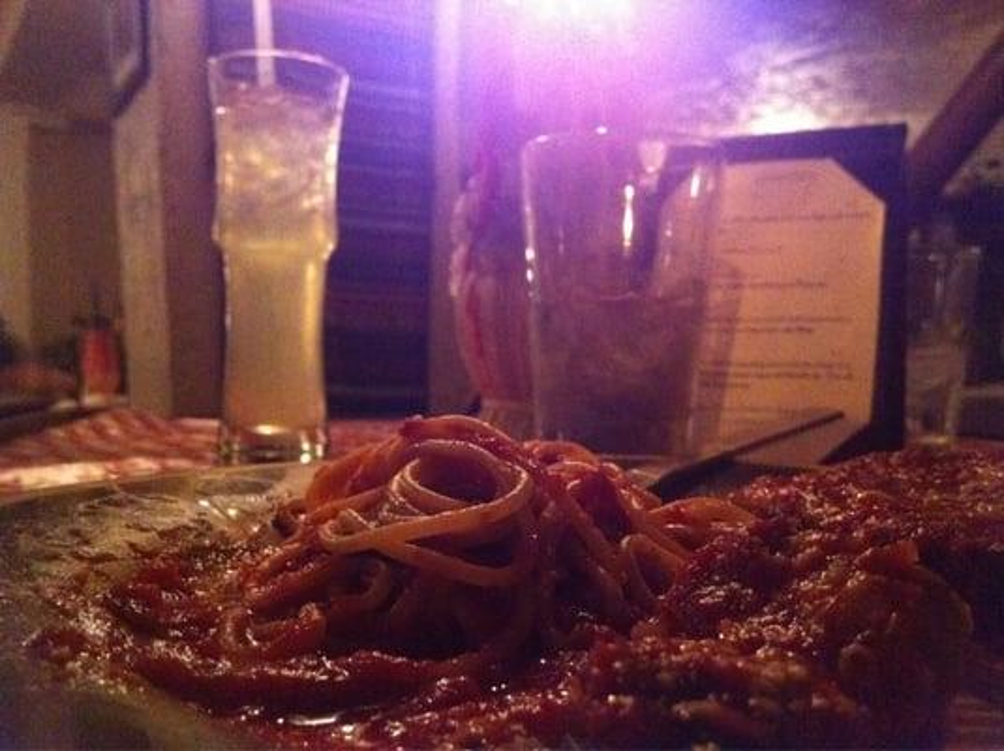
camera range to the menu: 104.6 centimeters
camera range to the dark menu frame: 101.0 centimeters
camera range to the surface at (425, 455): 73.6 centimeters
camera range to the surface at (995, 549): 63.8 centimeters
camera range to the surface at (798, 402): 103.5 centimeters
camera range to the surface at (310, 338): 105.4 centimeters
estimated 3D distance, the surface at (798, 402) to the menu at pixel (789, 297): 6.9 centimeters
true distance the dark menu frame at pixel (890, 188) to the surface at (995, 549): 41.9 centimeters
